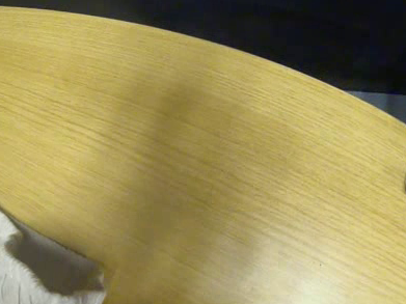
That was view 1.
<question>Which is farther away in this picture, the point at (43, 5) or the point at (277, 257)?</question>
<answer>the point at (43, 5)</answer>
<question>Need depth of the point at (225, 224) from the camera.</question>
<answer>8.7 inches</answer>
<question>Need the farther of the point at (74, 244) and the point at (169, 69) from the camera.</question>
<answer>the point at (169, 69)</answer>
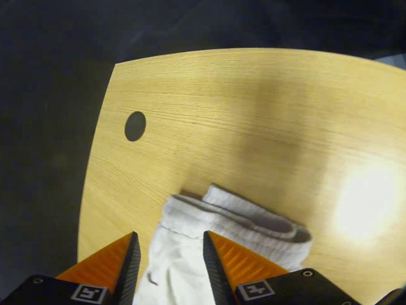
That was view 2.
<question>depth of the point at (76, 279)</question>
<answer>2.7 inches</answer>
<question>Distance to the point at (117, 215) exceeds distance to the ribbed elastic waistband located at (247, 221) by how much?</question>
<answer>4.7 inches</answer>
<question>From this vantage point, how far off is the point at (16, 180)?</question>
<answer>12.1 inches</answer>
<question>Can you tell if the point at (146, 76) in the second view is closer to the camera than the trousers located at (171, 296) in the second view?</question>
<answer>no</answer>
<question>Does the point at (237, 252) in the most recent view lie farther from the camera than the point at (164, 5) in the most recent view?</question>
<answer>no</answer>
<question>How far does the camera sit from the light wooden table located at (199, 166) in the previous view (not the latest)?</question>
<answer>9.5 inches</answer>
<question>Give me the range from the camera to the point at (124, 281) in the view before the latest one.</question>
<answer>8.1 inches</answer>
